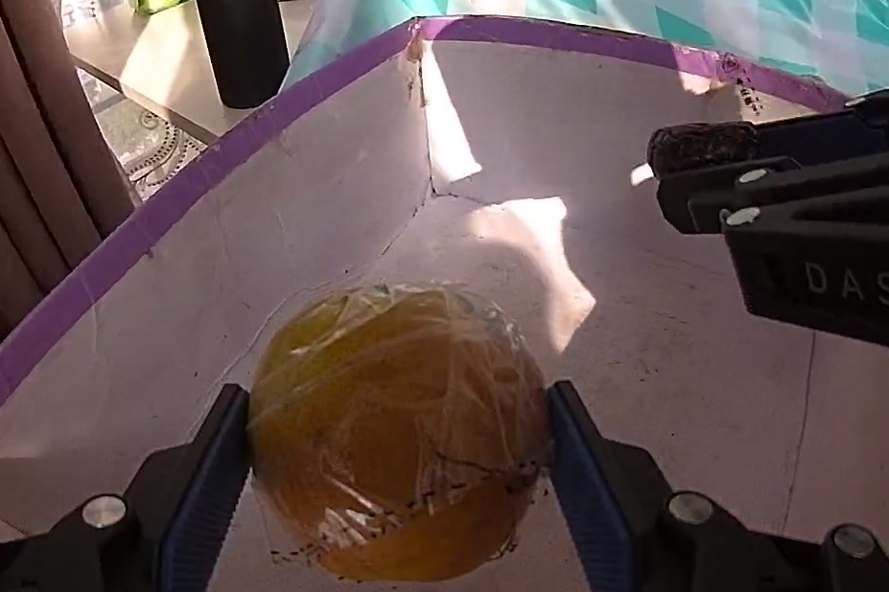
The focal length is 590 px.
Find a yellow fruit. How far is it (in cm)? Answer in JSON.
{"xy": [400, 438], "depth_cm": 9.2}
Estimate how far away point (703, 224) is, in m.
0.144
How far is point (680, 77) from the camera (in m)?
0.251
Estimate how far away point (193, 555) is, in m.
0.077
